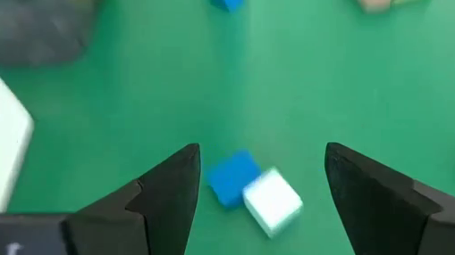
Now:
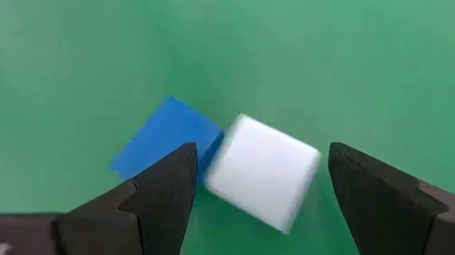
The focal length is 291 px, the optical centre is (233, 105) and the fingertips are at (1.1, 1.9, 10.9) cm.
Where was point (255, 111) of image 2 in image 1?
[284, 167]
